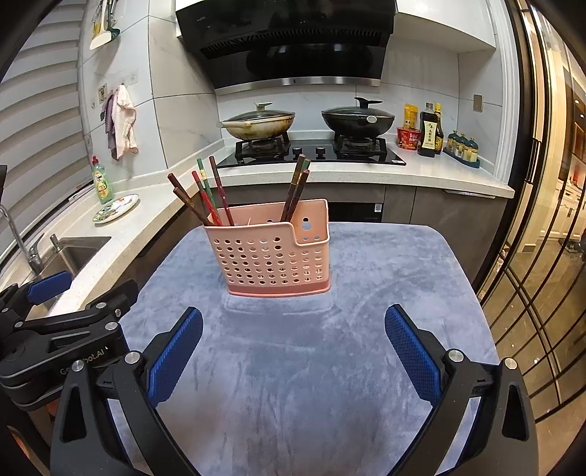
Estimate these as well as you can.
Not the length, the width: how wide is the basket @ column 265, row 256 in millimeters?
179 mm
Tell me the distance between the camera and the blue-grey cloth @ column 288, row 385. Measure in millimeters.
257 mm
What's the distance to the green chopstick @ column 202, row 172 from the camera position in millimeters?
341 mm
